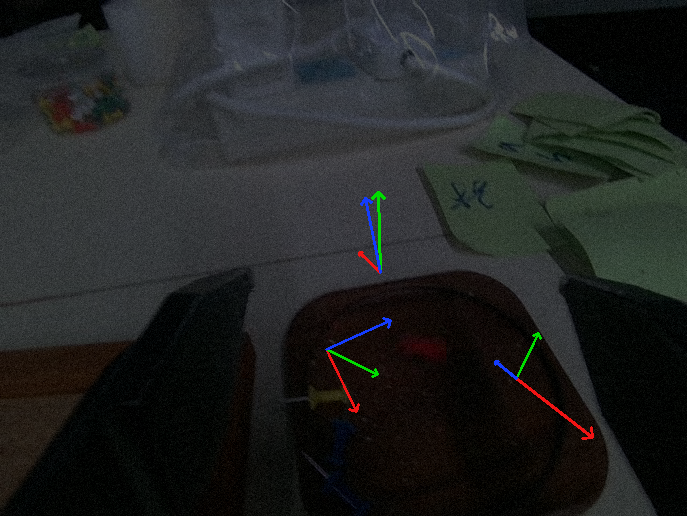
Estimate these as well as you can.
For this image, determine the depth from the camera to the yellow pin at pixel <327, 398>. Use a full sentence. The distance from the camera to the yellow pin at pixel <327, 398> is 5.5in.
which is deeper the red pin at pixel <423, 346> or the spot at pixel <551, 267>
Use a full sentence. Of the red pin at pixel <423, 346> and the spot at pixel <551, 267>, the more remote from the camera is the spot at pixel <551, 267>.
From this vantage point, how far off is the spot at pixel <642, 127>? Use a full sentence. Looking through the camera, the spot at pixel <642, 127> is about 9.8in away.
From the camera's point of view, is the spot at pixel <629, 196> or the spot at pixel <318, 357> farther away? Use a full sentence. Of the spot at pixel <318, 357> and the spot at pixel <629, 196>, the more distant from the viewpoint is the spot at pixel <629, 196>.
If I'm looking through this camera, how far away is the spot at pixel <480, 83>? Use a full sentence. Relative to the camera, the spot at pixel <480, 83> sits at a depth of 10.5in.
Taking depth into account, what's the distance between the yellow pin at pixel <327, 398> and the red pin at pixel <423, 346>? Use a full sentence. The real-world distance between the yellow pin at pixel <327, 398> and the red pin at pixel <423, 346> is approximately 1.6in.
